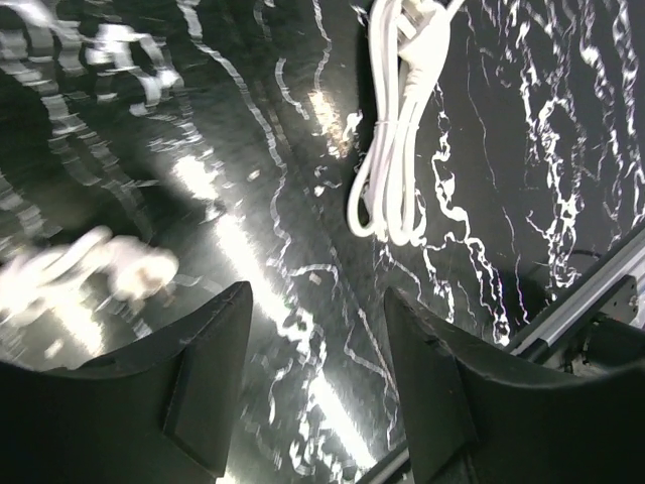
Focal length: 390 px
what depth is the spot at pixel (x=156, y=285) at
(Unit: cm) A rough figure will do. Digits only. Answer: 23
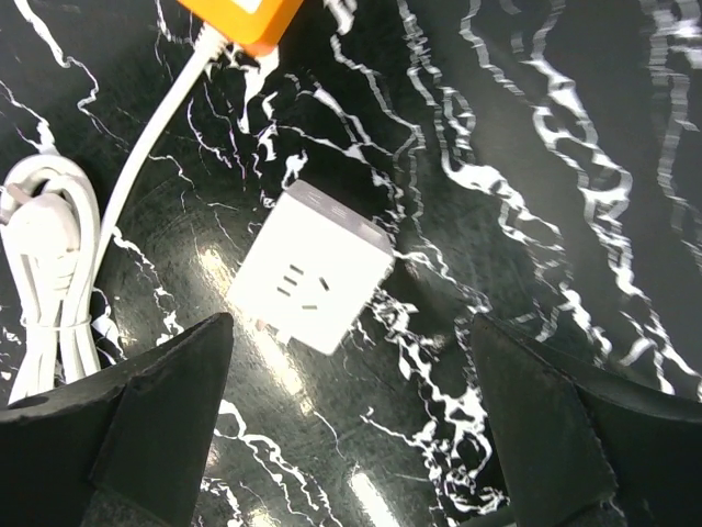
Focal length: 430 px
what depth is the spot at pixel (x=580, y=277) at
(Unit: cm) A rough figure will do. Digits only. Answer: 26
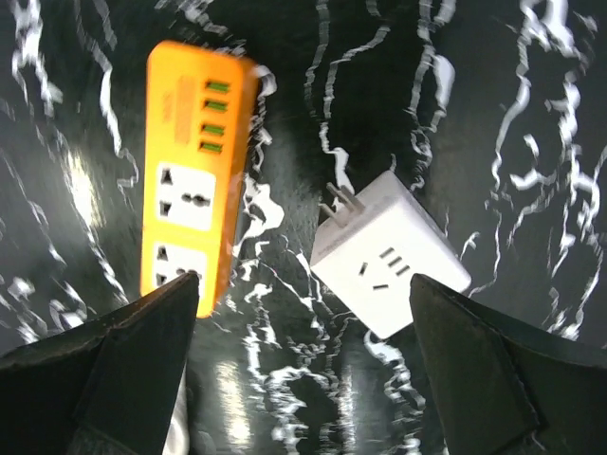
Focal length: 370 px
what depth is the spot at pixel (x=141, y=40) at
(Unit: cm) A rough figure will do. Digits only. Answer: 21
